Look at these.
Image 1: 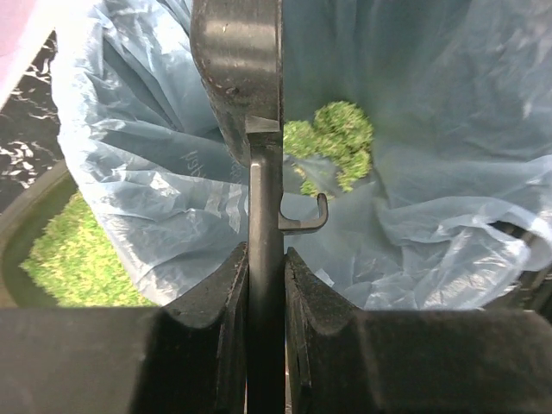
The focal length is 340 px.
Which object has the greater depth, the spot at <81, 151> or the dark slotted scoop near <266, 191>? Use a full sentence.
Given the spot at <81, 151> and the dark slotted scoop near <266, 191>, the farther one from the lens is the spot at <81, 151>.
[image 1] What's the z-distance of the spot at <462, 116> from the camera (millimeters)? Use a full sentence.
Measured from the camera, the spot at <462, 116> is 202 mm away.
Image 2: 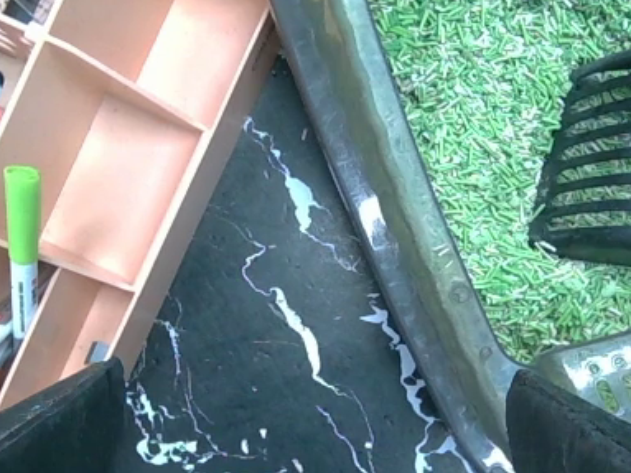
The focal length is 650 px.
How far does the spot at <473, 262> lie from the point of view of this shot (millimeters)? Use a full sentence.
The spot at <473, 262> appears at a camera distance of 298 mm.
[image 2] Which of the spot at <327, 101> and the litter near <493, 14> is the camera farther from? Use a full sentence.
Seen from the camera, of the spot at <327, 101> and the litter near <493, 14> the further one is the litter near <493, 14>.
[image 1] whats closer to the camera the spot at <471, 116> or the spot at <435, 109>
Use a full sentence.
Out of the spot at <471, 116> and the spot at <435, 109>, closest to the camera is the spot at <471, 116>.
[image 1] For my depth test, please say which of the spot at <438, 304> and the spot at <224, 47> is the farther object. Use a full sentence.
Comparing the spot at <224, 47> and the spot at <438, 304>, the more distant object is the spot at <438, 304>.
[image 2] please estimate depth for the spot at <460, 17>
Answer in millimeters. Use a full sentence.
The spot at <460, 17> appears at a camera distance of 310 mm.
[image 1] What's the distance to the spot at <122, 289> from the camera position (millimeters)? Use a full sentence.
The distance from the camera to the spot at <122, 289> is 423 mm.
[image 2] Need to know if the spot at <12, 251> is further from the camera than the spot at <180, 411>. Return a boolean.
false
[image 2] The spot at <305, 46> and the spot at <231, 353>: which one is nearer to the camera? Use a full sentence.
Weighing the spot at <305, 46> against the spot at <231, 353> for camera distance, the nearer is the spot at <305, 46>.
